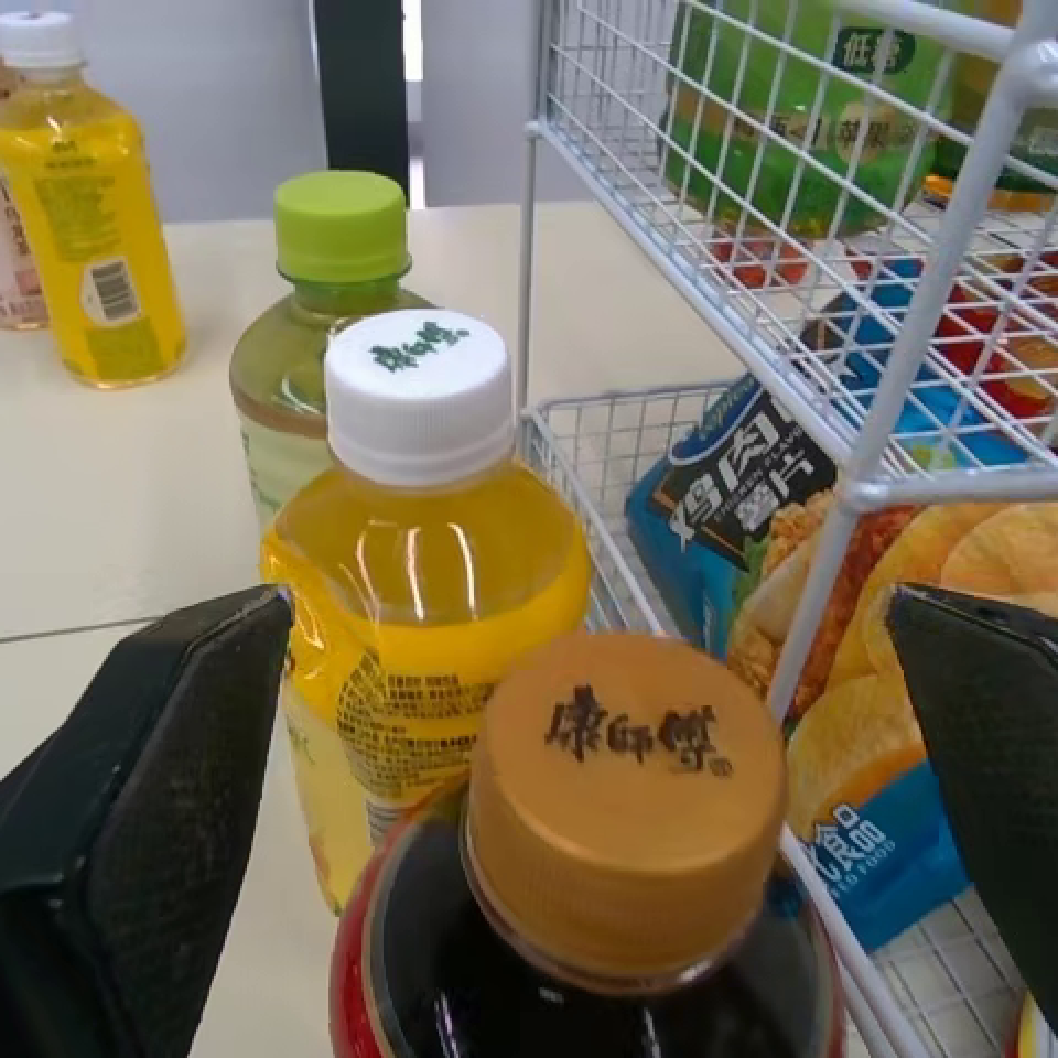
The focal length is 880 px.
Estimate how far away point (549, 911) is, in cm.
7.0
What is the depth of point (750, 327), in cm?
15.8
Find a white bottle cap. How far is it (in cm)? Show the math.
Position in the image: (419, 408)
Opposite edges: (326, 404), (509, 391)
Span in pixels = sqrt((509 - 326)^2 + (404 - 391)^2) = 183 px
True span: about 2.6 cm
Distance = focal length * true span / span in pixels = 880 * 2.6 / 183 = 12.5 cm
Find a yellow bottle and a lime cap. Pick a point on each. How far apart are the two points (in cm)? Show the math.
Yellow bottle: pixel (67, 148), depth: about 35.4 cm
Lime cap: pixel (342, 219), depth: about 18.1 cm
Difference in the image plane: about 17.5 cm
Depth difference = 35.4 - 18.1 = 17.3 cm
Total distance = sqrt(difference in the image plane^2 + depth difference^2) = sqrt(17.5^2 + 17.3^2) = 24.6 cm
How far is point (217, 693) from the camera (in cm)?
7.7
